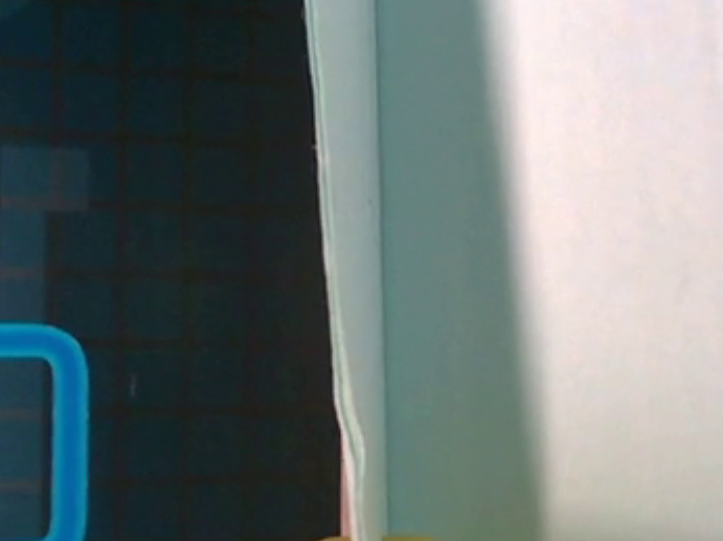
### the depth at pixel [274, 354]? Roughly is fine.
About 461 mm.

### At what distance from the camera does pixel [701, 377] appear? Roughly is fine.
About 95 mm.

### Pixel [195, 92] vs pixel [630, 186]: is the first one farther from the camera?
Yes.

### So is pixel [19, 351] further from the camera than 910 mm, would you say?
No.

